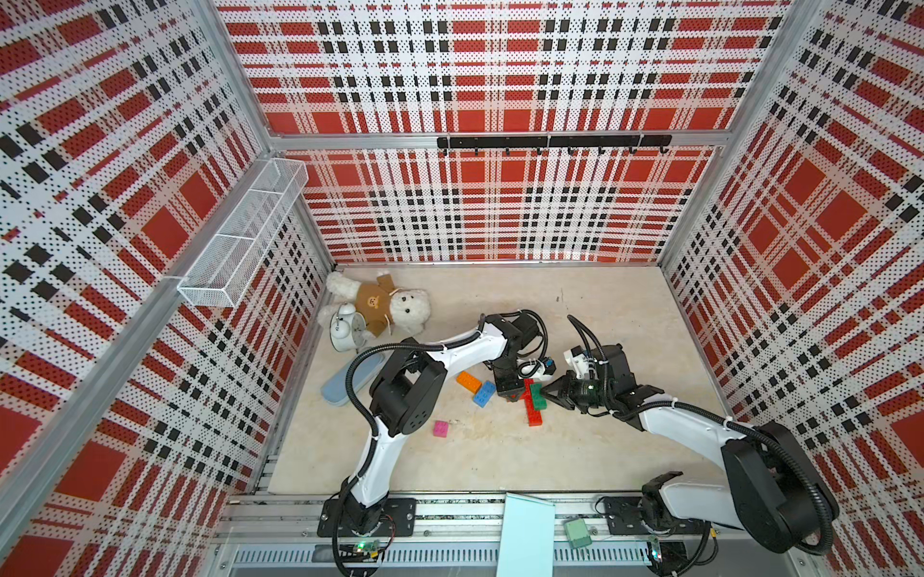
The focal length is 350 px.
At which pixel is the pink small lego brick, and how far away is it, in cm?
(441, 429), 85.8 cm
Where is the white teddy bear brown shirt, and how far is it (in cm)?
(385, 307), 102.1 cm
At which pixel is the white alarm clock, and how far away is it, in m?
(348, 331), 0.931 m
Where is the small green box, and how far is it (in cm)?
(577, 533), 71.3 cm
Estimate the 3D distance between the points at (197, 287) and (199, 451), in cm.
32.9
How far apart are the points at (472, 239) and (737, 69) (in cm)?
81.7
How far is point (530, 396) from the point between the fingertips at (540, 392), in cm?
4.7
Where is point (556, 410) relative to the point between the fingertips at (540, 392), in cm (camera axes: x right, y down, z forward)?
4.8, 5.9, 4.6
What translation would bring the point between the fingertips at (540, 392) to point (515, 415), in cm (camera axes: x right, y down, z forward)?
-5.8, 6.8, 3.7
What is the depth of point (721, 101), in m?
0.86
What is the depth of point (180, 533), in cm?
65.3
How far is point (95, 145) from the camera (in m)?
0.52
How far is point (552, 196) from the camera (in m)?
1.08
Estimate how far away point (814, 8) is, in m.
0.70
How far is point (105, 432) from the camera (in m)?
0.53
